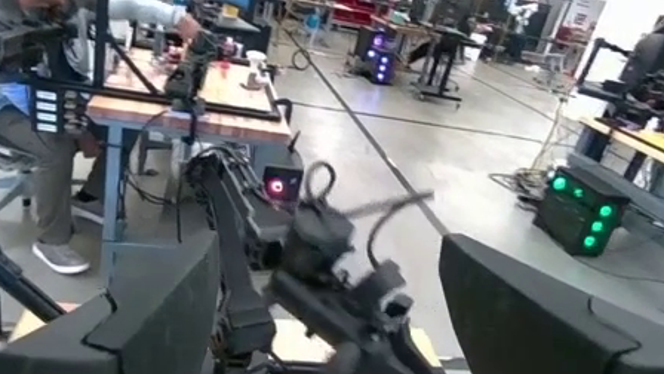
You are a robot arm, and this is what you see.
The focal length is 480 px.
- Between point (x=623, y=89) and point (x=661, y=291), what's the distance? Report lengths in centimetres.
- 144.1 centimetres
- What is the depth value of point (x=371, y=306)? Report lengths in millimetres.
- 508 millimetres
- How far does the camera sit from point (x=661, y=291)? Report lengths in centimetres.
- 328.0 centimetres
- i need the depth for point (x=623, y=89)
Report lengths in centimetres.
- 369.0 centimetres
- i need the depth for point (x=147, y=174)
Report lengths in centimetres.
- 273.5 centimetres
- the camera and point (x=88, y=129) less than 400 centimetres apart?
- yes
